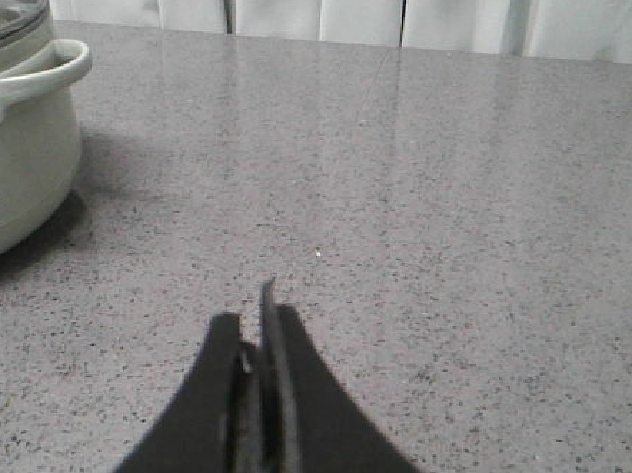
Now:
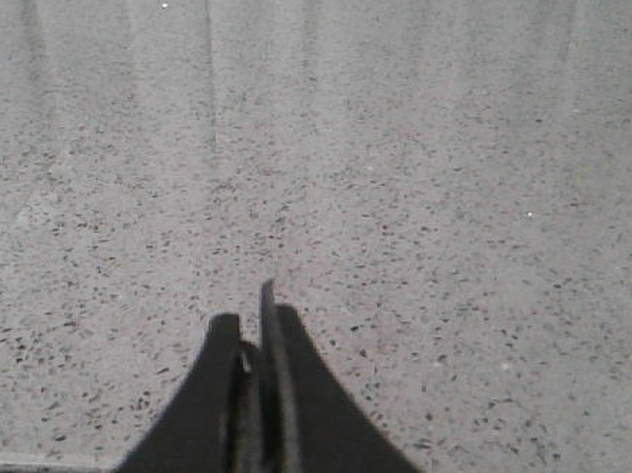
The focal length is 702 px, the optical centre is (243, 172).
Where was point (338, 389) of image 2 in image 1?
on the gripper
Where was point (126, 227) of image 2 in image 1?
hidden
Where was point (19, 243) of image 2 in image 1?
hidden
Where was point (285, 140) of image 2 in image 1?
[479, 322]
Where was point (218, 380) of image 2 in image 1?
on the gripper
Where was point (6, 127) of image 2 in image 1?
[226, 265]
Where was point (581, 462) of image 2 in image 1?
out of view
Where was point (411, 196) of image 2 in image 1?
[603, 419]
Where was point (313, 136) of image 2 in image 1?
[507, 321]
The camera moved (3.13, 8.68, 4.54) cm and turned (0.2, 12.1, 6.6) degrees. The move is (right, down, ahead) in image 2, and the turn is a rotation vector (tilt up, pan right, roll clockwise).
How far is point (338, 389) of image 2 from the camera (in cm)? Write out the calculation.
Same point in image 1: it moves with the camera, so can't triangulate
Depth by eye: about 8.8 cm
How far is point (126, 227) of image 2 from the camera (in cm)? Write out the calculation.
Same point in image 1: hidden, so can't triangulate
Depth by eye: about 28.5 cm
